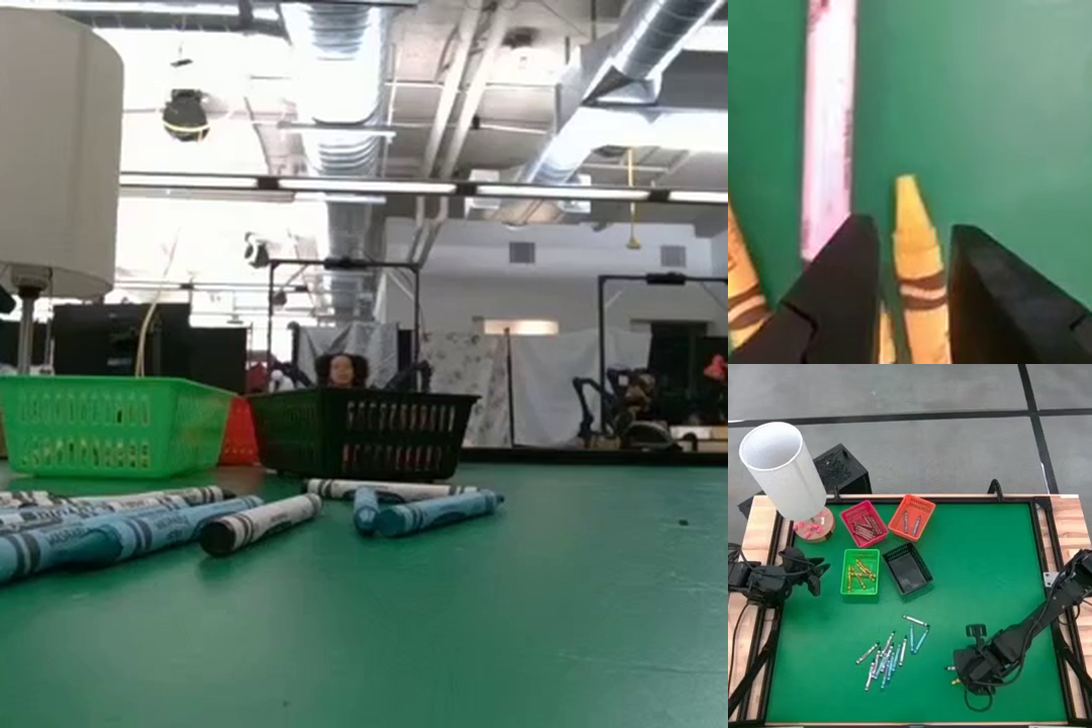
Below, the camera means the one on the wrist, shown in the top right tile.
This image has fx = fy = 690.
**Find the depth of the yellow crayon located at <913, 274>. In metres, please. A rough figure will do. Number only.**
0.13

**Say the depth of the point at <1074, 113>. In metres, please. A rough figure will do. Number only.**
0.13

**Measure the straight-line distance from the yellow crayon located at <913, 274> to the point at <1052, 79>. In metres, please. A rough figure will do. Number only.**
0.04

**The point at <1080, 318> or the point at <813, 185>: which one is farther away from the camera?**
point at <813, 185>

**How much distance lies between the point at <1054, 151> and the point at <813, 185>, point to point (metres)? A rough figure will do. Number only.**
0.05

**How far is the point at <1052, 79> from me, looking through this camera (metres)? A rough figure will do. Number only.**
0.13

